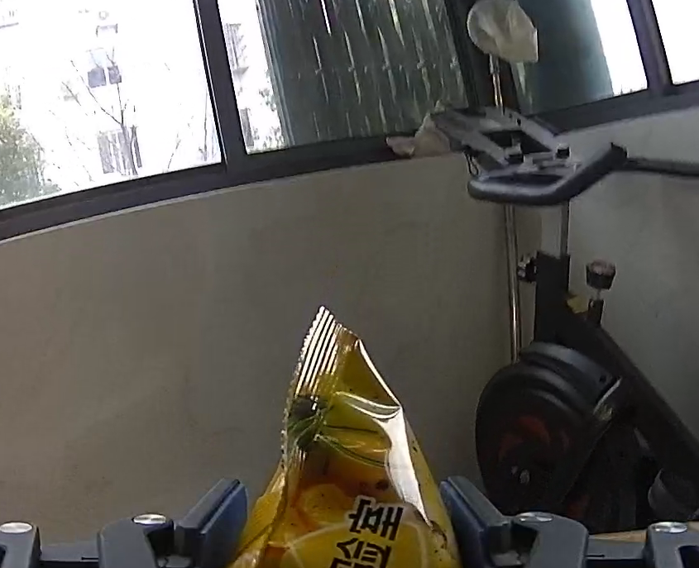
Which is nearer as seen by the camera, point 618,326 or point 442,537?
point 442,537

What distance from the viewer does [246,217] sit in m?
1.237

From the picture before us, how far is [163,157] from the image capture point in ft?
4.411

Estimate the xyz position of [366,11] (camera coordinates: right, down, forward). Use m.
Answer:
(0.049, -0.783, 1.675)

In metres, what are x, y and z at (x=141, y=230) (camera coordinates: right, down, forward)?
(-0.392, -0.107, 1.139)

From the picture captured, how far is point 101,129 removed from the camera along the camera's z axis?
128.9 centimetres

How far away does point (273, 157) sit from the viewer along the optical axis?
4.590 ft

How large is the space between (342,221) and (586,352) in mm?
574

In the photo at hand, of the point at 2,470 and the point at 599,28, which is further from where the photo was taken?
the point at 599,28

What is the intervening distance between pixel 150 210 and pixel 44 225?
0.249 m

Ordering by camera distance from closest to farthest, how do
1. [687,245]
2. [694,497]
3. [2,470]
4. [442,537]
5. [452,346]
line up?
1. [442,537]
2. [694,497]
3. [2,470]
4. [687,245]
5. [452,346]

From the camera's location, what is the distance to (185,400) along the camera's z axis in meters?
1.162

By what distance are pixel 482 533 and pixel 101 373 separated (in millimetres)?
1111

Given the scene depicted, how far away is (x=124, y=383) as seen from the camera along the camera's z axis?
43.76 inches

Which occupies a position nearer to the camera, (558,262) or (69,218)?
(558,262)

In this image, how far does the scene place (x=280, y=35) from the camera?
1.550m

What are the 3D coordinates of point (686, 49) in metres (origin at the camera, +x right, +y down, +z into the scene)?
(0.740, -0.536, 1.169)

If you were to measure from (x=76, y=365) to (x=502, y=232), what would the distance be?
3.385ft

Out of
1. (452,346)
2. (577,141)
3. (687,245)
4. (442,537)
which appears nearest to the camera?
(442,537)

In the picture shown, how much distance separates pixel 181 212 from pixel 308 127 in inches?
19.85

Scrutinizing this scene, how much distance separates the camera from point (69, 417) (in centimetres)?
106.2

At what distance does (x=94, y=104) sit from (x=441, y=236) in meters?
0.850

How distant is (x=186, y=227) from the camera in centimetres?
117.9
